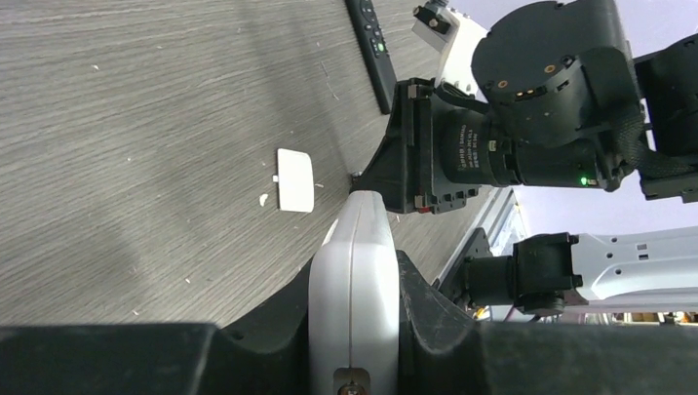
[request] Range to the spot at pixel (153, 128)?
[reply] 25.8 cm or so.
[request] If you measured straight from the spot at pixel (53, 8) to the spot at pixel (153, 128) with a ruler, what would you get?
[reply] Just about 7.6 cm.
[request] Judge whether the spot at pixel (380, 285) lies more than 4 cm away from the camera. True or false?
[reply] True
[request] In three-dimensional space, how far apart are the spot at pixel (380, 285) and the spot at pixel (172, 278)?
[reply] My estimate is 21.0 cm.
[request] What is the distance between the camera and the spot at pixel (566, 291)?
[reply] 43.9 cm, roughly.
[request] When you look at this picture and think about how far things are from the camera, which would you say is nearer, the spot at pixel (682, 259) or the spot at pixel (172, 278)?
[reply] The spot at pixel (172, 278) is in front.
[request] Work out how far the spot at pixel (53, 8) is from the camera's viewpoint.
[reply] 22.7 cm or so.
